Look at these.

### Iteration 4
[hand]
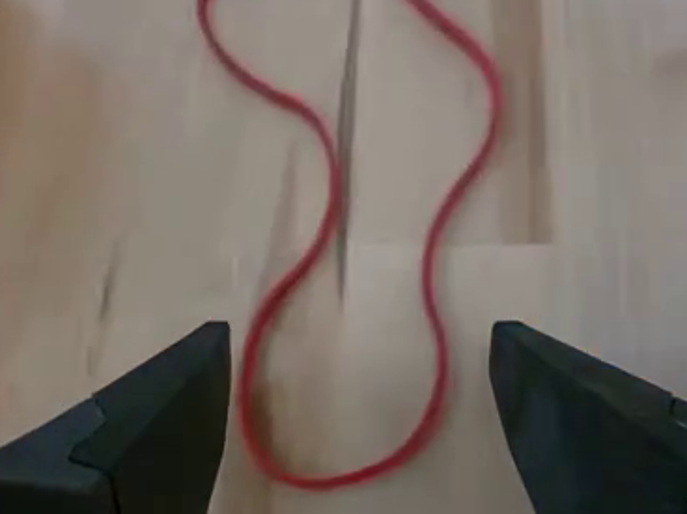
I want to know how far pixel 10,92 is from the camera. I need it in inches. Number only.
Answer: 6.3

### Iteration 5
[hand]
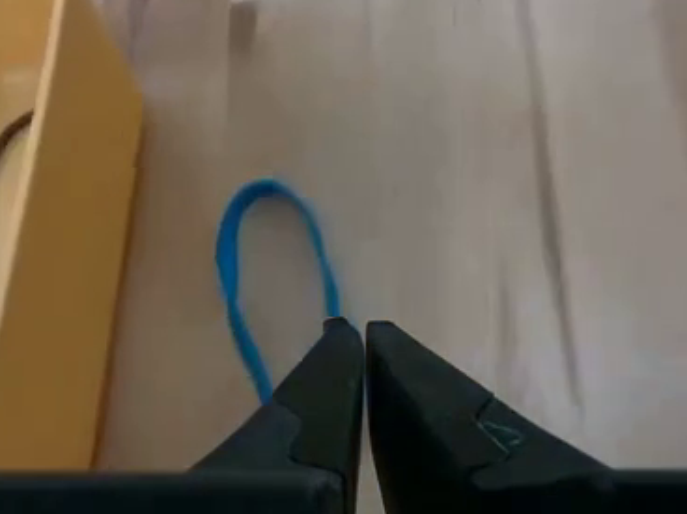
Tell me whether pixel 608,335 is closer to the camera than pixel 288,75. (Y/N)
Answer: Y
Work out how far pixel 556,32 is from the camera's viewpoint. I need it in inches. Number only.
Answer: 6.5

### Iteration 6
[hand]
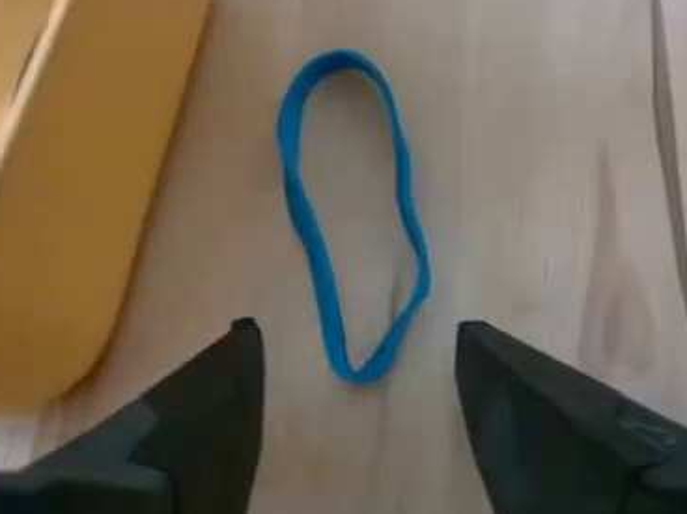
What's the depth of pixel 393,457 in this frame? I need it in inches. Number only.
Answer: 4.6
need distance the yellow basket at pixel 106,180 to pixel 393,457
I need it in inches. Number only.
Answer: 3.0
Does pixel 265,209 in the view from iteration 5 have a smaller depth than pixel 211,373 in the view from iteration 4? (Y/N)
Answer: N
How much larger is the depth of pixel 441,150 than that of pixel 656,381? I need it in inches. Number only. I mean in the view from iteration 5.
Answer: 0.9
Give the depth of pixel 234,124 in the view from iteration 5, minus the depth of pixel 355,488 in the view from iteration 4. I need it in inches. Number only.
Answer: 2.0
